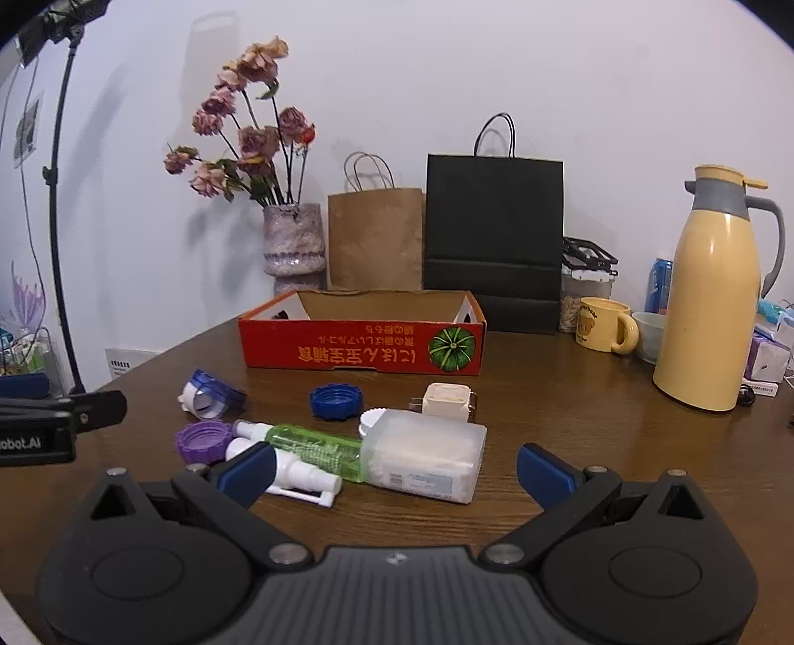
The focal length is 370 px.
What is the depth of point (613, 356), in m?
0.54
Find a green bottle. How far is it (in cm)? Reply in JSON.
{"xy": [332, 453], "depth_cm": 26.8}
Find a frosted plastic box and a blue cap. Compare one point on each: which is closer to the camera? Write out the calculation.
Frosted plastic box: pixel (426, 455), depth ~ 24.8 cm
Blue cap: pixel (337, 402), depth ~ 35.4 cm
Compare the depths: 24.8 < 35.4
Closer to the camera: frosted plastic box
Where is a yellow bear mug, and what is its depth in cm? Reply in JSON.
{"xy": [605, 321], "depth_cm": 54.2}
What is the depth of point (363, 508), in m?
0.24
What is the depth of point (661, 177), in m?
0.59
